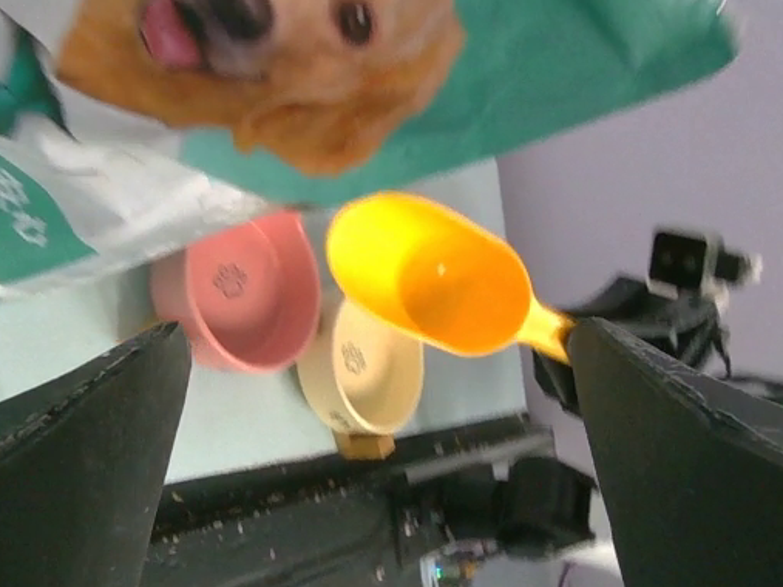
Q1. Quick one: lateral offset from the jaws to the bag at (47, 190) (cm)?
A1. 13.1 centimetres left.

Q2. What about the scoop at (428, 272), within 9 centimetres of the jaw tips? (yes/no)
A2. No.

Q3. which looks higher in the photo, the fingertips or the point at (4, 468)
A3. The fingertips.

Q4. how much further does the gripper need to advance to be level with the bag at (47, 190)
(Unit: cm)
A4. 10.5 centimetres.

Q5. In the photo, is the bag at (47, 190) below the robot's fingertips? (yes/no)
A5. No.

